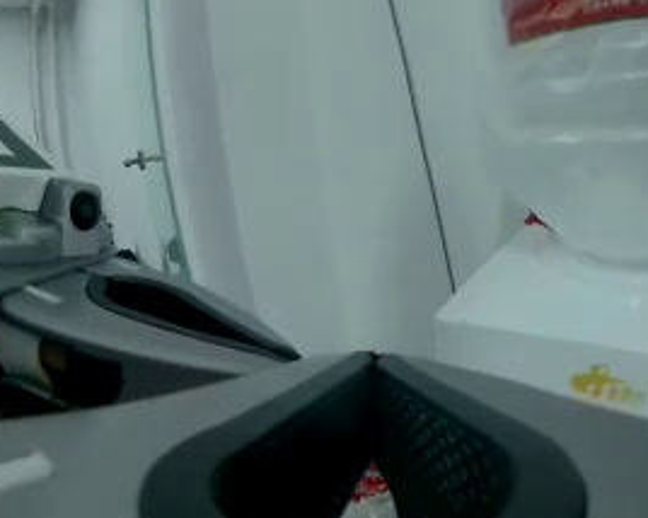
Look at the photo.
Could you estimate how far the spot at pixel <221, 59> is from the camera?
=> Approximately 0.581 meters
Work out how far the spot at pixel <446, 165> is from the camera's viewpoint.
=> Approximately 0.534 meters
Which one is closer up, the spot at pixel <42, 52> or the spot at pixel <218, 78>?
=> The spot at pixel <218, 78>
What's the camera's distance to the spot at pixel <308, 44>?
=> Approximately 0.659 meters
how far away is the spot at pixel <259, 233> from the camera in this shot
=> Approximately 0.696 meters
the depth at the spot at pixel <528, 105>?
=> Approximately 0.228 meters
